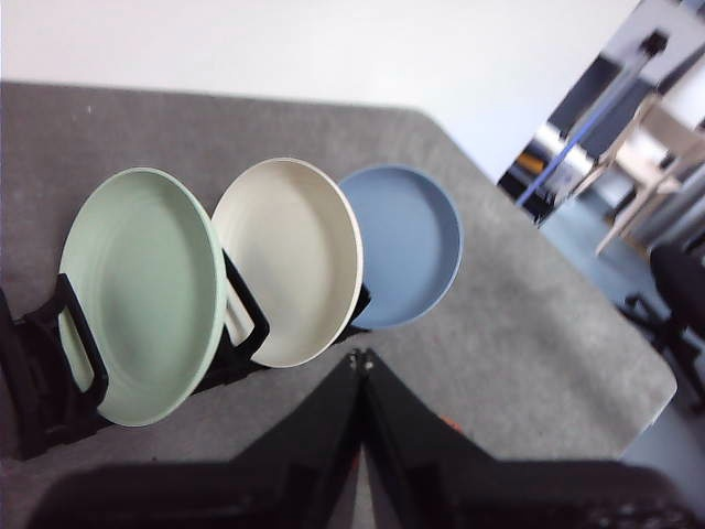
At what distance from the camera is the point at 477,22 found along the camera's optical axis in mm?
1056

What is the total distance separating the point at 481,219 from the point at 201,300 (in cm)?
67.3

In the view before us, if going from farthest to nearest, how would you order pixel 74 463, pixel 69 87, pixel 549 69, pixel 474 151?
1. pixel 474 151
2. pixel 549 69
3. pixel 69 87
4. pixel 74 463

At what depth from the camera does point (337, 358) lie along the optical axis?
57.8 centimetres

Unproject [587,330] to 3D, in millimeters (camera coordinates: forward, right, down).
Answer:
(851, 384, 110)

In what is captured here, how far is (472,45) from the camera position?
43.52 inches

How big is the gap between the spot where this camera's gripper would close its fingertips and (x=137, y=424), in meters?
0.310

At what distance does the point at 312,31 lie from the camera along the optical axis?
2.747ft

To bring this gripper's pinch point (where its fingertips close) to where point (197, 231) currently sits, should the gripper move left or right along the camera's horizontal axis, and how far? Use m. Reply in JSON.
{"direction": "left", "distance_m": 0.123}

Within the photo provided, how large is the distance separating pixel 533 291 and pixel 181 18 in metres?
0.686

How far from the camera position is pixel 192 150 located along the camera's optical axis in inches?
27.94

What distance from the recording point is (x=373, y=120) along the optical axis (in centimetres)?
102.3

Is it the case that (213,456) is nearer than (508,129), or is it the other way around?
(213,456)

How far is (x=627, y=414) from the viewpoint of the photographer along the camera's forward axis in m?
0.747

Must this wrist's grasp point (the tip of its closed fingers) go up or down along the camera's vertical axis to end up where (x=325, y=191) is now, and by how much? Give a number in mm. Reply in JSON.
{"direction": "up", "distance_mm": 98}

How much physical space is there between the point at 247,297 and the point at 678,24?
1.568 m

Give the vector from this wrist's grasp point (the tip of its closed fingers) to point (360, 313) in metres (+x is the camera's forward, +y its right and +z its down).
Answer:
(0.457, -0.001, 0.027)

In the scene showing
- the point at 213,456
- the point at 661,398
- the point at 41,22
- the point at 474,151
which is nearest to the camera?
the point at 213,456

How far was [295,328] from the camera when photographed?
480mm

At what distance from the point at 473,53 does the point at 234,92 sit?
576 mm

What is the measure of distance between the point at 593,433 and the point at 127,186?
2.133 feet

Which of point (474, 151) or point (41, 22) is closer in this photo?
point (41, 22)

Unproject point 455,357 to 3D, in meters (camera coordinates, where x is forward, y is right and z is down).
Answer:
(0.665, 0.126, 0.123)

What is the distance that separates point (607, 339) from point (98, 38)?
894mm

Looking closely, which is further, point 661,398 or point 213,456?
point 661,398

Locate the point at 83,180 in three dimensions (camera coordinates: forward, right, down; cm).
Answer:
(58.6, -32.3, -9.9)

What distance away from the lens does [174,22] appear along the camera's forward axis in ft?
2.276
